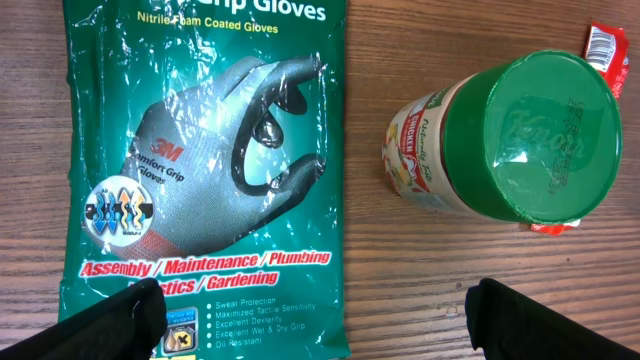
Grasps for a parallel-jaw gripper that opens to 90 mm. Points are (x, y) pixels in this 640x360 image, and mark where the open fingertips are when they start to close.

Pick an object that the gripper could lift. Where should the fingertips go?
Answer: [[483, 49], [505, 239]]

